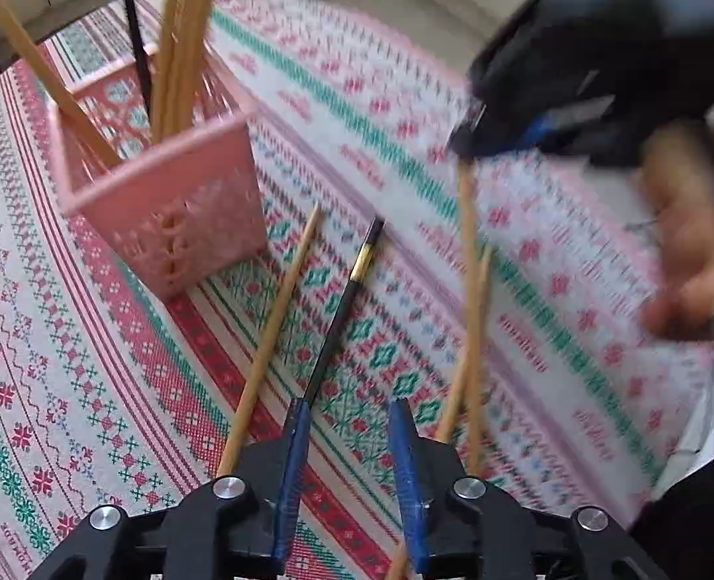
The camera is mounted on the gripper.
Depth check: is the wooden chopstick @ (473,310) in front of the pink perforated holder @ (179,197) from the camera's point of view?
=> no
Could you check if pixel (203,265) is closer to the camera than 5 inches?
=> no
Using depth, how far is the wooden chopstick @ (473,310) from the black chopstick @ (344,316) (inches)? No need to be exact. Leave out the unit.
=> 3
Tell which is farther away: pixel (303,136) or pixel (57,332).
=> pixel (303,136)
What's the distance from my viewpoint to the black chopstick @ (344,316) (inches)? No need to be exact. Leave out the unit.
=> 9
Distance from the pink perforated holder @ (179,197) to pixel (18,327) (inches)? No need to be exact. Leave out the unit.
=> 7
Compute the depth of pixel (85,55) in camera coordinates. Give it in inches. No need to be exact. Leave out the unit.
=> 11
